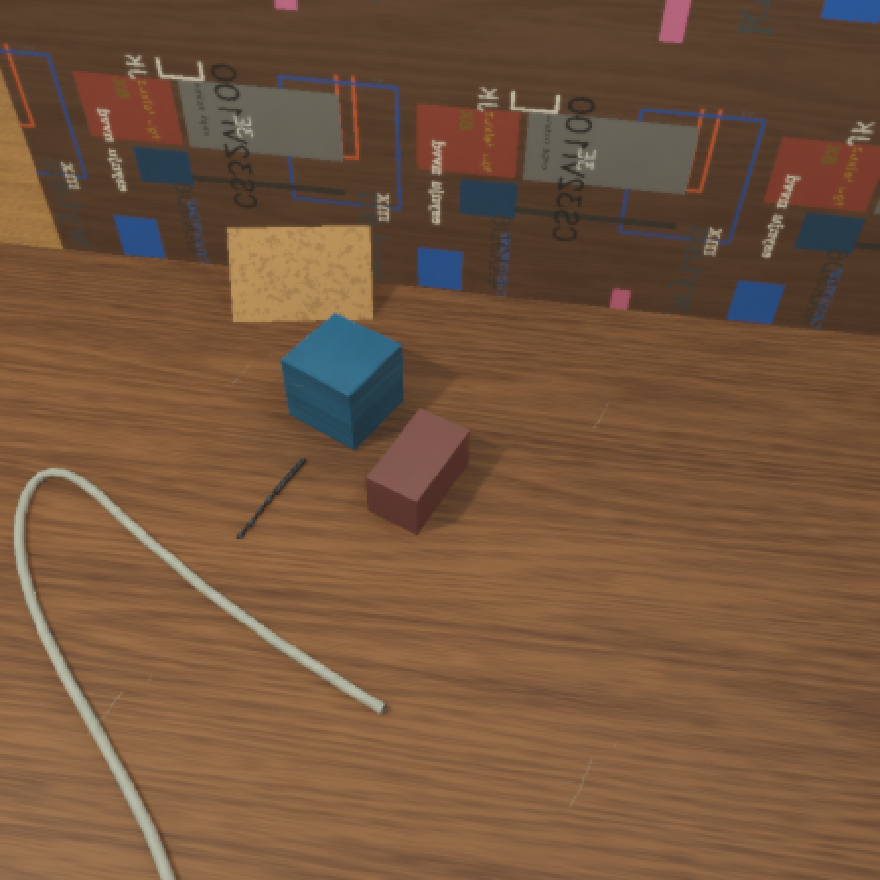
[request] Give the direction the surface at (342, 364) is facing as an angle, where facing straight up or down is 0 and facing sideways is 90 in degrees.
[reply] 0
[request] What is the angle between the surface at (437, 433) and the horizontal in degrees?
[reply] 0
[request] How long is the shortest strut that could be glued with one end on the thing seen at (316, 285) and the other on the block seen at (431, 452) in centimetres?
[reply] 10.2
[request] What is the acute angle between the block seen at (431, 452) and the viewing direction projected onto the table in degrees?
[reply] 29
